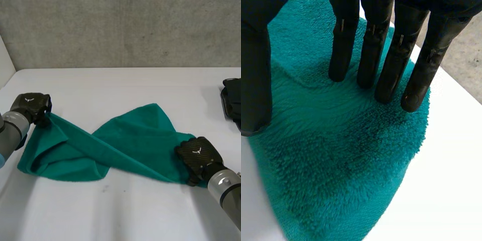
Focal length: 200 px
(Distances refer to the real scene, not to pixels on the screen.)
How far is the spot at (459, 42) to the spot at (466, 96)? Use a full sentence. The Euclidean distance from the spot at (459, 42) to the spot at (466, 96) measures 18.1 centimeters.
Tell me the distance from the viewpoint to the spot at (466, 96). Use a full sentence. The distance from the camera to the spot at (466, 96) comes out to 56.2 centimeters.
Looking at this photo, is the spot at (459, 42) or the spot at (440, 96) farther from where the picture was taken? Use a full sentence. Between the spot at (459, 42) and the spot at (440, 96), the one lying at greater depth is the spot at (459, 42).
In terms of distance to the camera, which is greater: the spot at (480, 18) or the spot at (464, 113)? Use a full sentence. For the spot at (480, 18) versus the spot at (464, 113), the deeper object is the spot at (480, 18).
